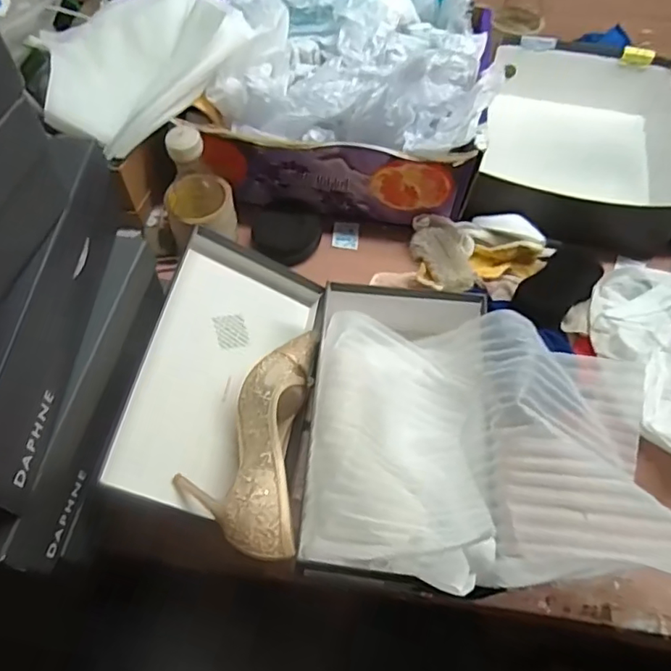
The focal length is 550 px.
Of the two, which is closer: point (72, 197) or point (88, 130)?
point (72, 197)

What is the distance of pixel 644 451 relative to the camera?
2.095 feet

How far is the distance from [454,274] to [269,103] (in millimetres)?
317

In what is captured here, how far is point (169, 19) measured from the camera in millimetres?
770

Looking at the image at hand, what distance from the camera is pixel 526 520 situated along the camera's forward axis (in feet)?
1.585

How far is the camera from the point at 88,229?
448mm

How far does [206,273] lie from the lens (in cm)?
62.7

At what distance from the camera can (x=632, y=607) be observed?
1.814ft

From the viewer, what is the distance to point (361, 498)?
0.521 m

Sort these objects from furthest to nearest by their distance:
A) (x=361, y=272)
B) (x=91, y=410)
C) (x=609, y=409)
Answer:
(x=361, y=272) → (x=609, y=409) → (x=91, y=410)

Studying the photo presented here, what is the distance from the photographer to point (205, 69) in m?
0.657

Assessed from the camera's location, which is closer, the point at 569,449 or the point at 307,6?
the point at 569,449

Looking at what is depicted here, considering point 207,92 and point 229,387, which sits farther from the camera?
point 207,92

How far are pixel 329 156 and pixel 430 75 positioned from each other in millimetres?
156

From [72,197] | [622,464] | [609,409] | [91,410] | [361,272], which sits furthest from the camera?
[361,272]

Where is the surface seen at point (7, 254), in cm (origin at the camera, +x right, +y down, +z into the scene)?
(-22.8, -5.6, 36.1)

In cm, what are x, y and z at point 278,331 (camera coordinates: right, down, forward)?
(-7.1, -0.5, 67.0)

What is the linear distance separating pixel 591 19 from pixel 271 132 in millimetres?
788

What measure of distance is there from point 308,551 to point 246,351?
0.244 metres

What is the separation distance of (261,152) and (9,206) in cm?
39.6

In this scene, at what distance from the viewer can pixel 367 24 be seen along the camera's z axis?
72.7 cm

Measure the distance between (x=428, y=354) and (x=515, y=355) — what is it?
0.117 meters

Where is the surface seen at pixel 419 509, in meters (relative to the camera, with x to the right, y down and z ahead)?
(0.077, 0.161, 0.521)
